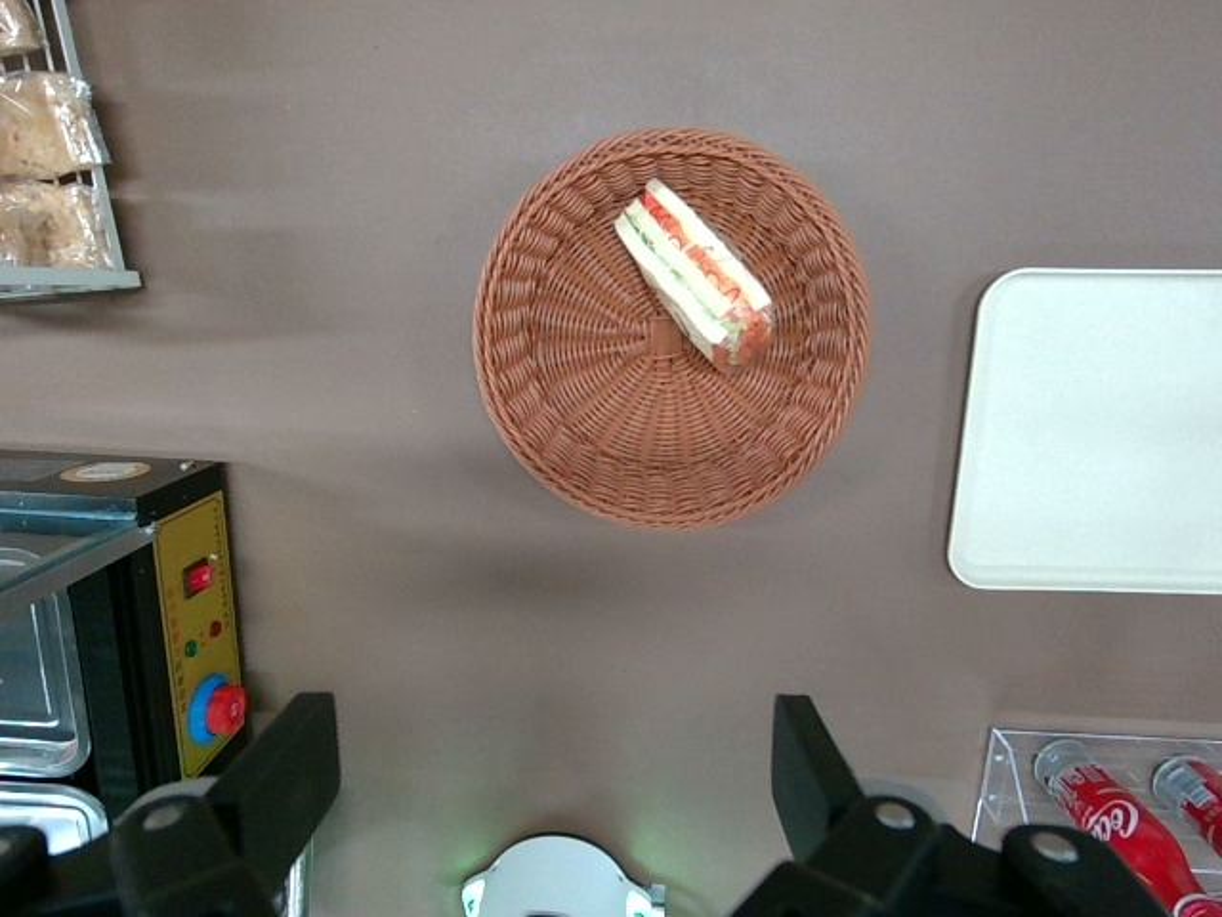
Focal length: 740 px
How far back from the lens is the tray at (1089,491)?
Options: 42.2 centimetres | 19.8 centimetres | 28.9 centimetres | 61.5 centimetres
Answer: 61.5 centimetres
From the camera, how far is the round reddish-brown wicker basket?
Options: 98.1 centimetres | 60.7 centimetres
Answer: 60.7 centimetres
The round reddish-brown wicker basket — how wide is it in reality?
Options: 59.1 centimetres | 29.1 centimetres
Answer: 29.1 centimetres
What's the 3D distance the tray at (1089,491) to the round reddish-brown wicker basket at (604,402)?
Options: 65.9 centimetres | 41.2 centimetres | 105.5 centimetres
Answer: 41.2 centimetres
